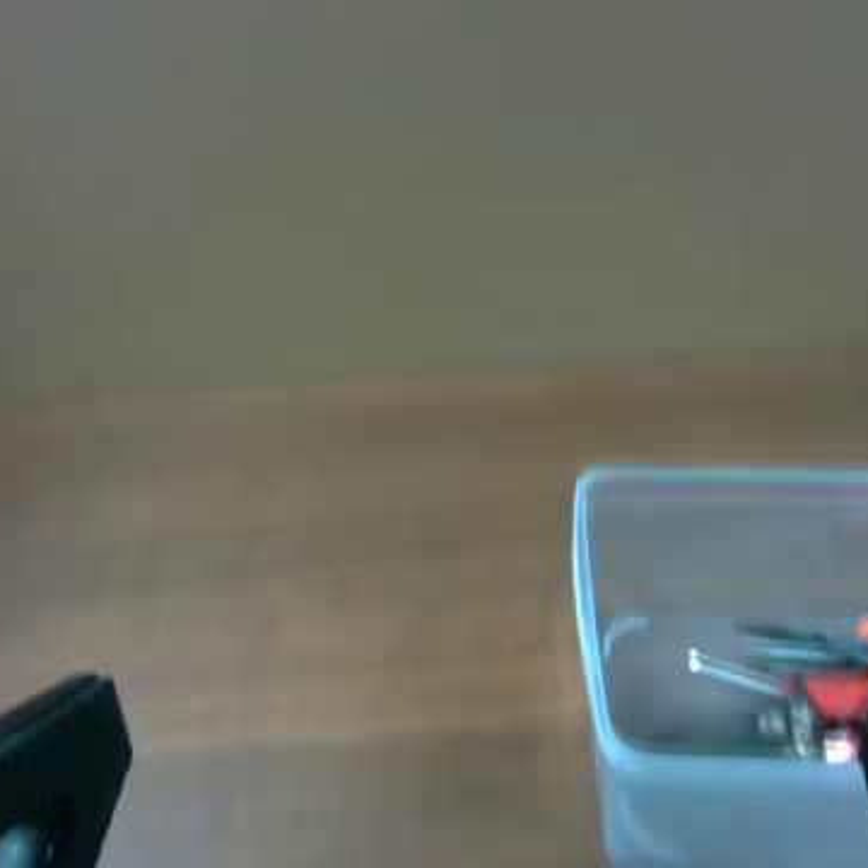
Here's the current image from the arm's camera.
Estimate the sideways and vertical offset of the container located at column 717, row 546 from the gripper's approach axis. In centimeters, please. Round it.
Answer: 13 centimeters to the right / 19 centimeters down
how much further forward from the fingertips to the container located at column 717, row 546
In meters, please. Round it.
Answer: 0.31 meters
